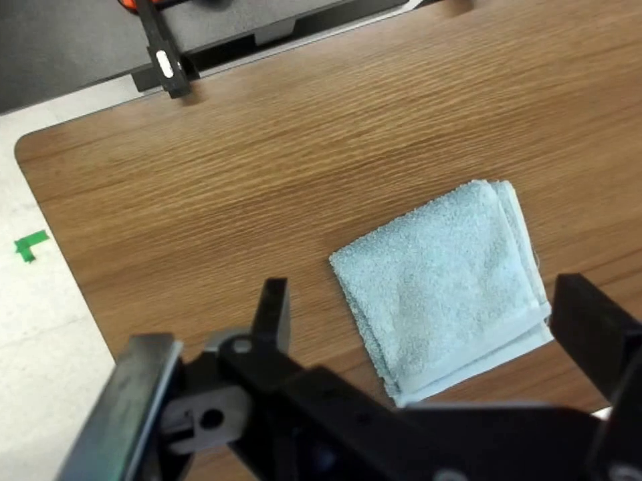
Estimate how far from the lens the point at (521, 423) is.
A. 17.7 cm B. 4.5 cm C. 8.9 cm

C

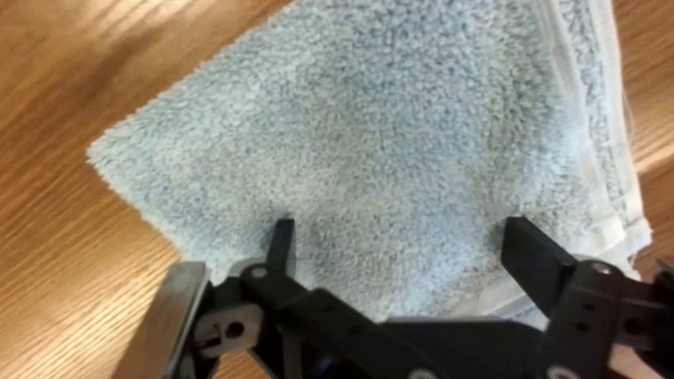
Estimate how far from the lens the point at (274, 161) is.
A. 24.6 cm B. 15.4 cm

B

